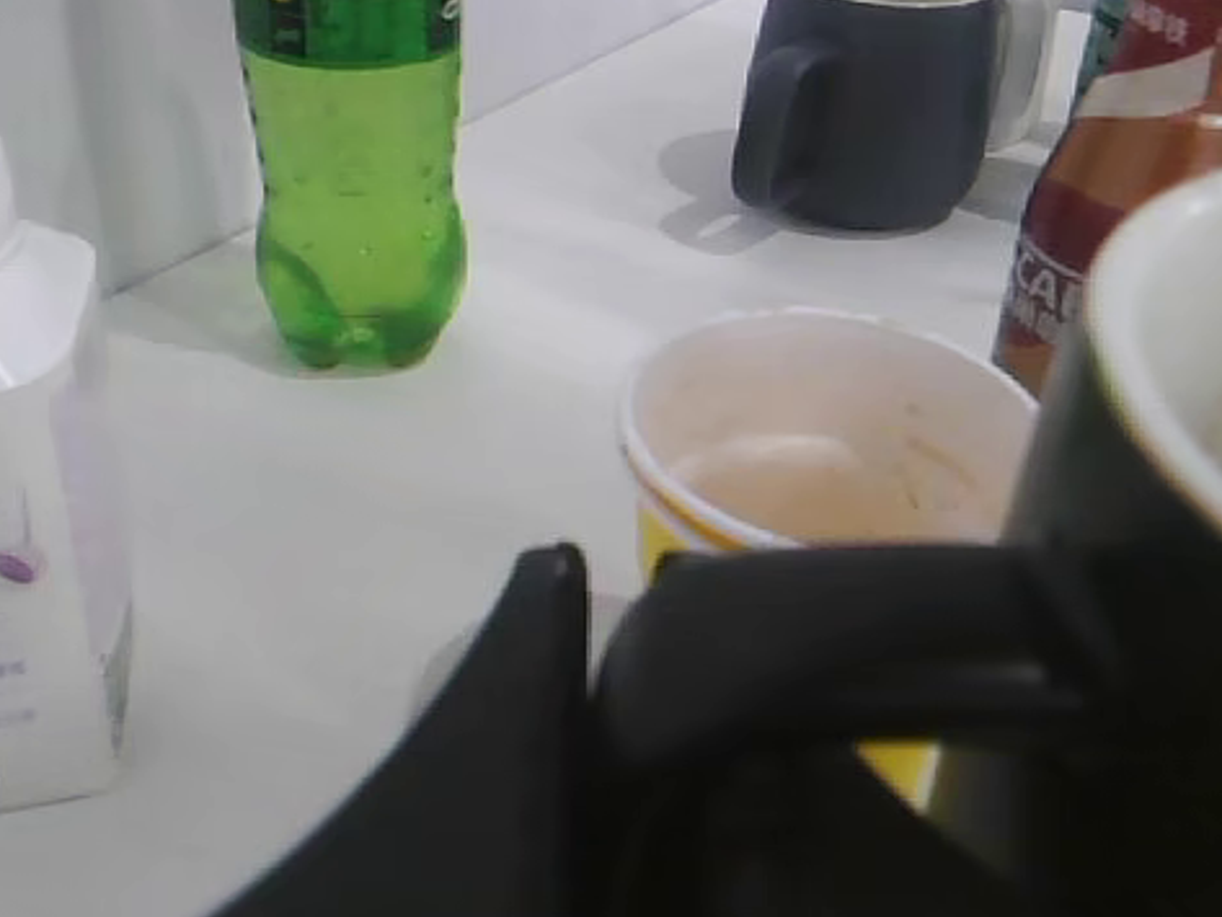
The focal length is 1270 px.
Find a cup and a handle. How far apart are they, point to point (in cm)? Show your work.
Cup: pixel (877, 60), depth: about 43.0 cm
Handle: pixel (784, 78), depth: about 42.0 cm
Offset in the image plane: about 3.4 cm
Depth offset = 43.0 - 42.0 = 1.0 cm
Total distance = sqrt(offset in the image plane^2 + depth offset^2) = sqrt(3.4^2 + 1.0^2) = 3.5 cm
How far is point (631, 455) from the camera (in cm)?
20.5
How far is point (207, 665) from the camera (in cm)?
26.7
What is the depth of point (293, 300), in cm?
35.8
